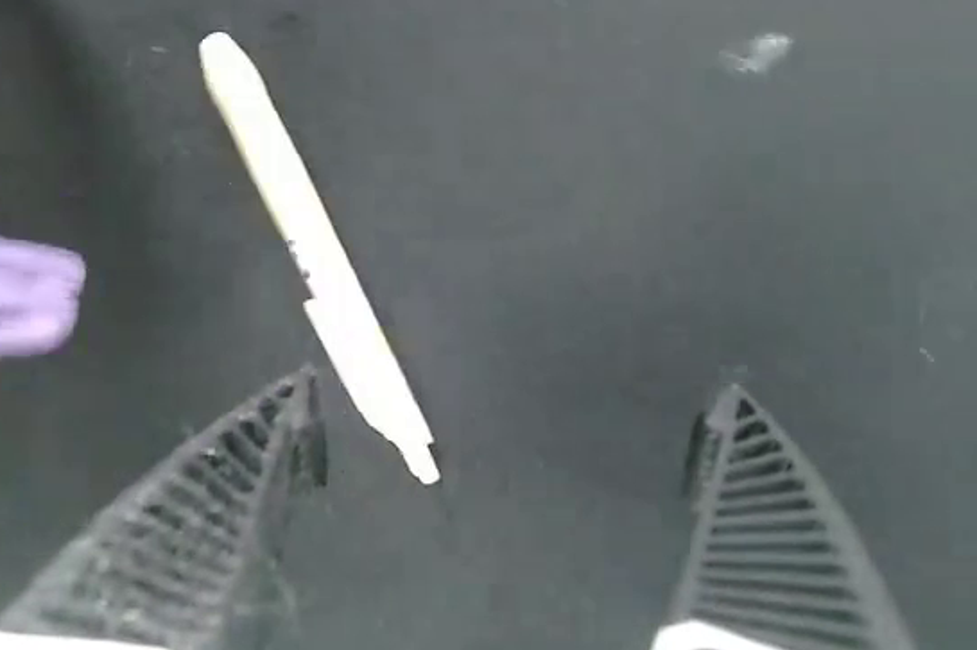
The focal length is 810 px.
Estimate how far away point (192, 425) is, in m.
0.227
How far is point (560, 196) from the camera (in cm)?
25.9
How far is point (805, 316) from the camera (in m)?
0.258
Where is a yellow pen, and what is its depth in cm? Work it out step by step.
Pixel: (312, 248)
Edge pixels: (210, 37), (420, 480)
Apparent span = √((420 - 210)² + (480 - 37)²) = 490 px
Physical span ≈ 14.9 cm
Distance = focal length · physical span / apparent span = 810 · 14.9 / 490 = 24.6 cm
